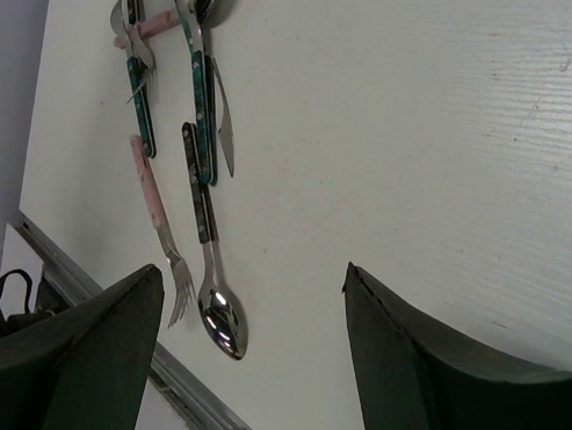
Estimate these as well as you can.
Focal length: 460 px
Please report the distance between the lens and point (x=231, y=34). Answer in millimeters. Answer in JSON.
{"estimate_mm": 388}

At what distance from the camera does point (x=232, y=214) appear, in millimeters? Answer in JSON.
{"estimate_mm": 374}

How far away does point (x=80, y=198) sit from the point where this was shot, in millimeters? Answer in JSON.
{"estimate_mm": 581}

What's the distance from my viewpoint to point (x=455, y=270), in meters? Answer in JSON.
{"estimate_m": 0.247}

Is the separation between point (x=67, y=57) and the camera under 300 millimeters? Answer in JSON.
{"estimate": false}

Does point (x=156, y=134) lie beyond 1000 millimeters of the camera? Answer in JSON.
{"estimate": false}

